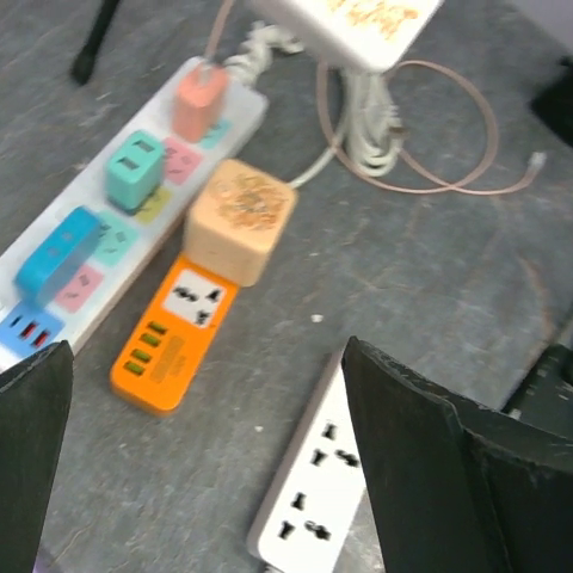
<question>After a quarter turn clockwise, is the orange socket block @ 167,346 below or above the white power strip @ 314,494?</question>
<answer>Above</answer>
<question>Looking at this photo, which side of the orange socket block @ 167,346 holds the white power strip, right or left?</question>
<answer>Right</answer>
